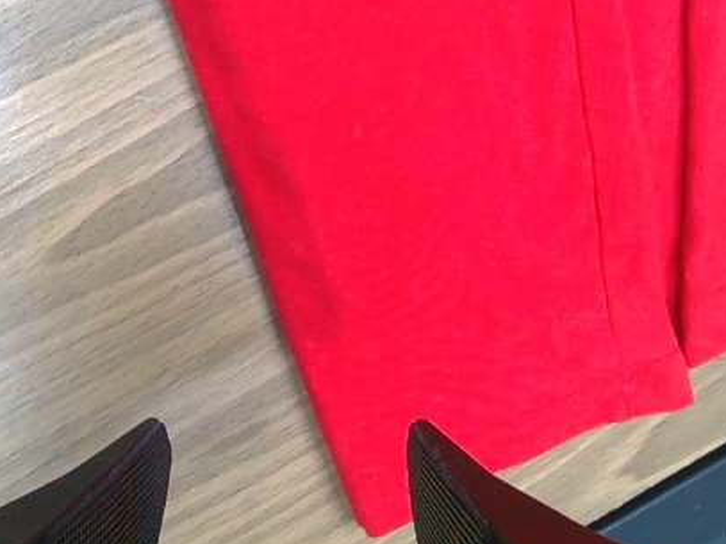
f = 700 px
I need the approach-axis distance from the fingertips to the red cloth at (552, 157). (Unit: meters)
0.086
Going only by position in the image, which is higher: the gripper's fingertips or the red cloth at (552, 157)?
the red cloth at (552, 157)
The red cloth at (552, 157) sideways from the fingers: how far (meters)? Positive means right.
0.074
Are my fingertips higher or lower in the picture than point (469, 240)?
lower
